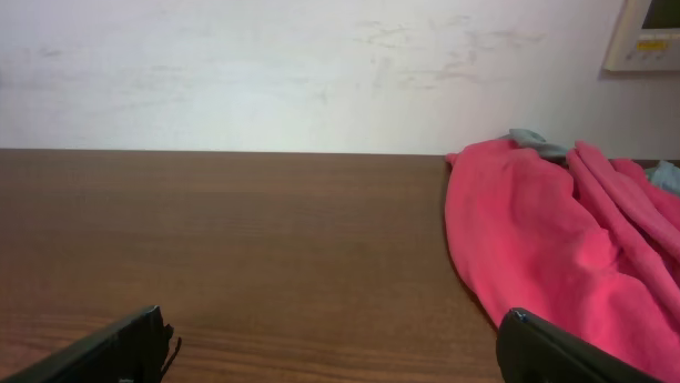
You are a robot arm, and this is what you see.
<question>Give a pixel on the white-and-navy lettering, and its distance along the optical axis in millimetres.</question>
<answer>white-and-navy lettering not found</answer>
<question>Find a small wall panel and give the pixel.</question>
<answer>(x=651, y=27)</answer>
